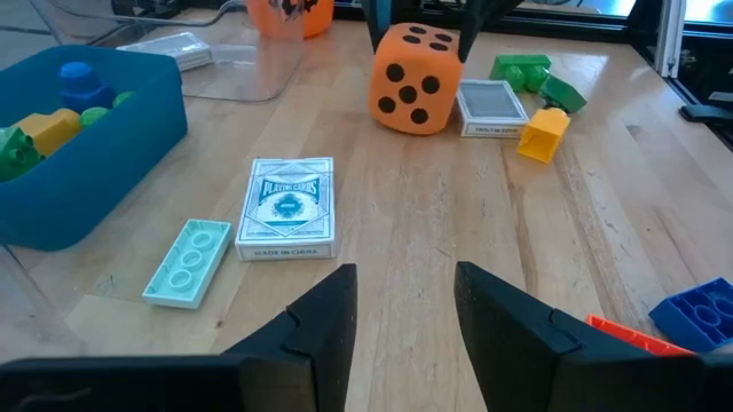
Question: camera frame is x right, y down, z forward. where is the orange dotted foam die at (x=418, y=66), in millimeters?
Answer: 42, -124, 320

